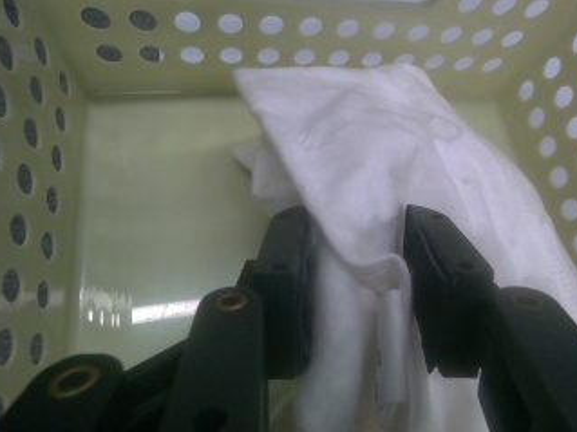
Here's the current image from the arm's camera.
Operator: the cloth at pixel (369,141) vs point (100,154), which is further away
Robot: point (100,154)
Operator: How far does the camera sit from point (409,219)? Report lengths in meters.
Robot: 0.094 meters
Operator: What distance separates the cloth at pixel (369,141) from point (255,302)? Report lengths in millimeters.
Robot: 64 millimeters
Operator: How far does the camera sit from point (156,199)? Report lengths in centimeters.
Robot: 15.9 centimeters
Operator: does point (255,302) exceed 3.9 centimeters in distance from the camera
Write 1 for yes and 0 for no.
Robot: 1
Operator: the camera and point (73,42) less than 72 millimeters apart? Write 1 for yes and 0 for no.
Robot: 0
